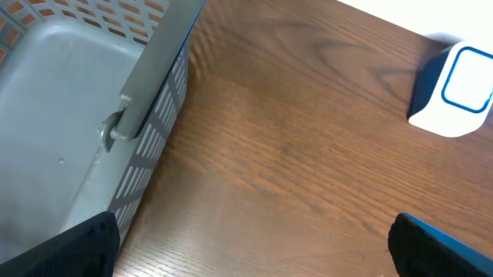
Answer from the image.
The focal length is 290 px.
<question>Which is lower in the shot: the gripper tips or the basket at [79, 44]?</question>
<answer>the gripper tips</answer>
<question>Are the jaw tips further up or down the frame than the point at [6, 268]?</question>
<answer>up</answer>
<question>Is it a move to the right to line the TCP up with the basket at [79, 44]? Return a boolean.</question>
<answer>false</answer>
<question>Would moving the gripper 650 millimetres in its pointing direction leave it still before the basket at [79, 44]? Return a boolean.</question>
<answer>false</answer>
